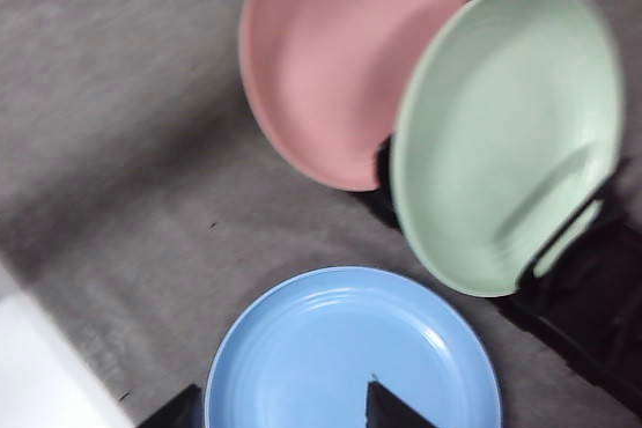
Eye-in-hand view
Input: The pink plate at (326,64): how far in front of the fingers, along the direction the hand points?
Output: about 33.6 centimetres
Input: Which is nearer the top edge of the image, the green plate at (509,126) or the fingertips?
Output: the green plate at (509,126)
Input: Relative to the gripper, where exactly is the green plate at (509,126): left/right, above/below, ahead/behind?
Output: right by 16.0 centimetres, up by 3.7 centimetres, forward by 27.6 centimetres
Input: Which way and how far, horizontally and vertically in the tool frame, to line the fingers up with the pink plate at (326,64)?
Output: right by 3.5 centimetres, up by 7.9 centimetres
